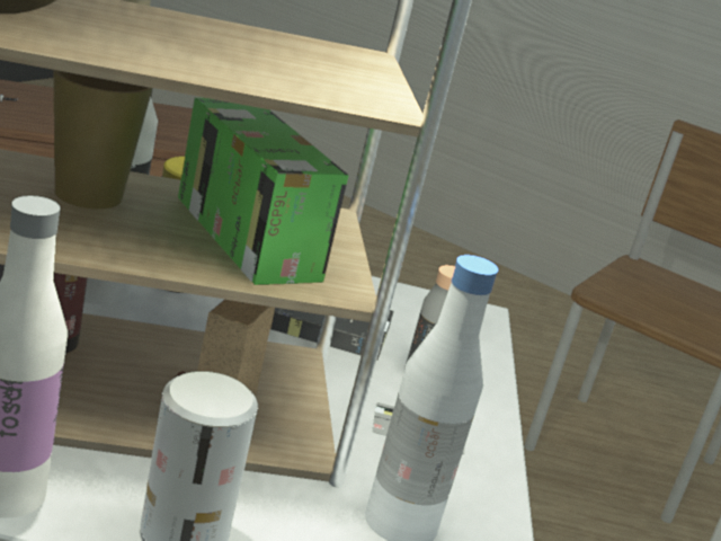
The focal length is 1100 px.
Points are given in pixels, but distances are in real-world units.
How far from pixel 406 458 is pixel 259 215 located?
0.213m

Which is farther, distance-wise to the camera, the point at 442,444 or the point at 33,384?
the point at 442,444

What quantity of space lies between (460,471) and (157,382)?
0.279 meters

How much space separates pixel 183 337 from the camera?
3.449ft

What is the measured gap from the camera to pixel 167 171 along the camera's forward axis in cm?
110.4

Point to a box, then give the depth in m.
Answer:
(261, 192), 0.823 m

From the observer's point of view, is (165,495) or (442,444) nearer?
(165,495)

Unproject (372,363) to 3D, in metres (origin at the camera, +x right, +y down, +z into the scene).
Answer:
(0.009, 0.072, 0.855)

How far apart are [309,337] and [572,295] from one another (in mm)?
1681

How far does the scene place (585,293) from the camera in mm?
2689

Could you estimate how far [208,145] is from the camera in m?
0.902

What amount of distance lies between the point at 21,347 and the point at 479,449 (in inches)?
17.82

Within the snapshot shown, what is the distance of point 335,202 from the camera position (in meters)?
0.839

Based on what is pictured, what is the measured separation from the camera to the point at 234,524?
829mm

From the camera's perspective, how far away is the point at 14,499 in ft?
2.534

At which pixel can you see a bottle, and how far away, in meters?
[433, 414], 0.805 meters

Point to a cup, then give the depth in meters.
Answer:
(95, 138), 0.866 meters

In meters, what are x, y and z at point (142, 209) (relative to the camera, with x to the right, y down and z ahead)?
(-0.184, -0.052, 0.923)

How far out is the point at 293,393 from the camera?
3.293 feet
